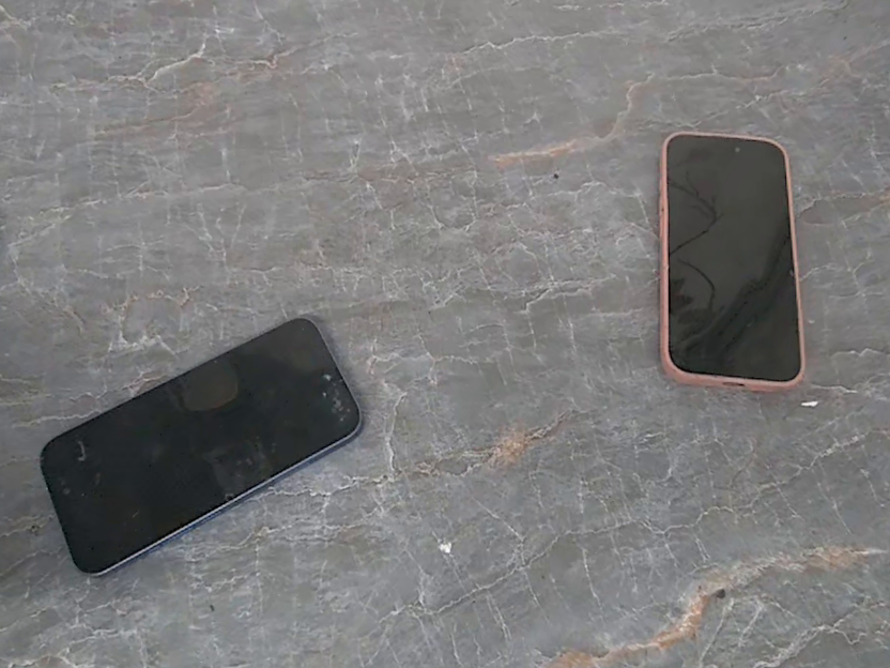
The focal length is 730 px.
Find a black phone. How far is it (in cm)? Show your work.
Location: (138, 472)
Opposite edges: (164, 382), (226, 504)
Span in pixels = sqrt((226 - 164)^2 + (504 - 382)^2) = 137 px
Actual span ≈ 6.9 cm
Depth = focal length * actual span / span in pixels = 730 * 6.9 / 137 = 36.8 cm
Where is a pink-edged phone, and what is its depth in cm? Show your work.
Location: (730, 241)
Opposite edges: (663, 261), (796, 260)
Span in pixels = sqrt((796 - 663)^2 + (261 - 260)^2) = 133 px
Actual span ≈ 7.3 cm
Depth = focal length * actual span / span in pixels = 730 * 7.3 / 133 = 40.1 cm
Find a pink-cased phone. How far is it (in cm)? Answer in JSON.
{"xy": [694, 379], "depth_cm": 37.9}
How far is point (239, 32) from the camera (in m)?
0.47
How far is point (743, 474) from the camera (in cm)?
36.6
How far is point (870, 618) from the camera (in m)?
0.34
